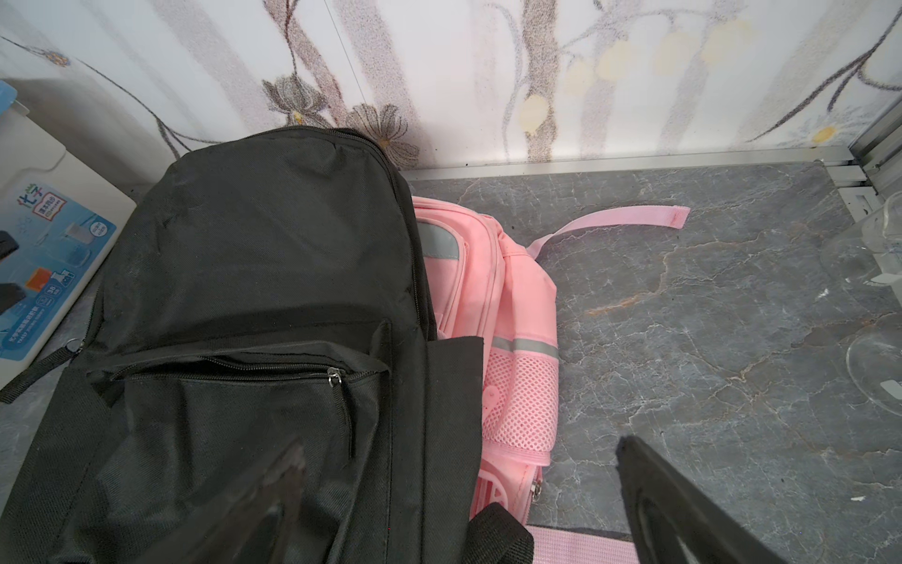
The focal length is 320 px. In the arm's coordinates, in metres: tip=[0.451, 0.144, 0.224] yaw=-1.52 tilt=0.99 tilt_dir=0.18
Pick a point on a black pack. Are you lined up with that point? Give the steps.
Black pack: at (254, 254)
Where the gripper would land if lowered straight down: (503, 463)
Offset right in the picture ≈ -0.204 m
Offset up in the picture ≈ 0.149 m
Picture right, in the arm's axes = (cos(yaw), sin(yaw)) = (cos(-1.52), sin(-1.52)) = (0.051, -0.999)
Picture up, in the arm's axes = (-sin(yaw), cos(yaw)) = (0.999, 0.051)
Move = offset right * picture right + offset up * picture up = -0.204 * (0.051, -0.999) + 0.149 * (0.999, 0.051) = (0.138, 0.211) m
New position = tip + move = (0.451, 0.144) + (0.138, 0.211) = (0.589, 0.355) m
Distance to move = sqrt(0.138^2 + 0.211^2) = 0.252 m
Lined up (within 0.02 m)? 0.252 >= 0.02, so no
